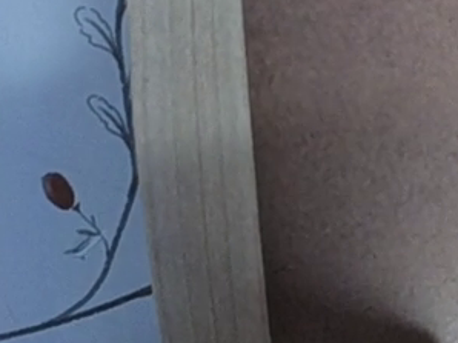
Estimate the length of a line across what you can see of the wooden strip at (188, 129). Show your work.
Real span: about 1.7 cm
Edges: (137, 134), (249, 125)
Span in the image = sqrt((249 - 137)^2 + (134 - 125)^2) = 112 px
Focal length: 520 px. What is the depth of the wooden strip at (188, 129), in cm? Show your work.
Depth = focal length * real span / span in the image = 520 * 1.7 / 112 = 7.9 cm
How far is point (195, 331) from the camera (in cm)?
7.8
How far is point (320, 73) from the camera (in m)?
0.092
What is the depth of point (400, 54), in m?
0.095
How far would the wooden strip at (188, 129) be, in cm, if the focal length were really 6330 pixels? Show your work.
Depth = focal length * real span / span in the image = 6330 * 1.7 / 112 = 96.1 cm
